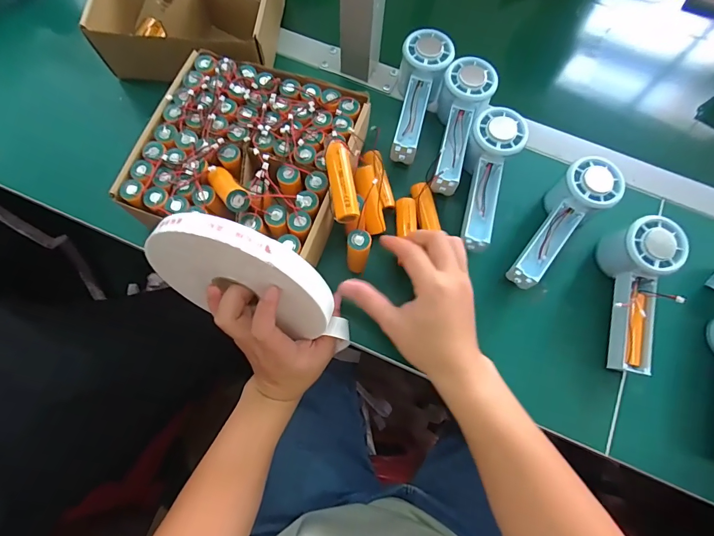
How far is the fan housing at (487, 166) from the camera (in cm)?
41.4
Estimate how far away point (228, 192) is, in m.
0.336
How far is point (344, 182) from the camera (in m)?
0.343
